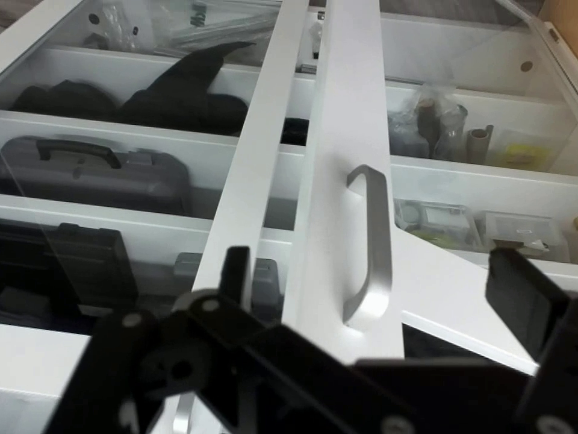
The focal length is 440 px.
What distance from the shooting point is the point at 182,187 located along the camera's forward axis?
800 millimetres

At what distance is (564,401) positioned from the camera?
0.07 meters

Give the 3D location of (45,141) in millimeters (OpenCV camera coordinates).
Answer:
(-420, -129, 763)

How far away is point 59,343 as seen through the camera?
17.73 inches

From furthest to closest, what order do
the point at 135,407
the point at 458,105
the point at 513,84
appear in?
the point at 513,84 > the point at 458,105 > the point at 135,407

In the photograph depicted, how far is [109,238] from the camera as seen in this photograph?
2.107 ft

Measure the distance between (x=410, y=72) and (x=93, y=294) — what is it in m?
0.99

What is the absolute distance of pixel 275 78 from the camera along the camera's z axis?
0.83m

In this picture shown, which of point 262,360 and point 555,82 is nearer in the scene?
point 262,360

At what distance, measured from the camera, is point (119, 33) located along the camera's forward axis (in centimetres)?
123.7

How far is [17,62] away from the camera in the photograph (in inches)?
34.01

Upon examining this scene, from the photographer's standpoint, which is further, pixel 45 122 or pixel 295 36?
pixel 295 36

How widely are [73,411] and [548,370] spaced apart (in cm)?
9.0

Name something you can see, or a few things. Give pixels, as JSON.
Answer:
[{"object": "bar handle", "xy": [380, 235]}]

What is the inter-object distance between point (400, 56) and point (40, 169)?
0.93 meters

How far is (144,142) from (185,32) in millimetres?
569

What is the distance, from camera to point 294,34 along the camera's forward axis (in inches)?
38.02

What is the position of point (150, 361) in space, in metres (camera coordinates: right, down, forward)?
(-0.032, 0.034, 0.104)
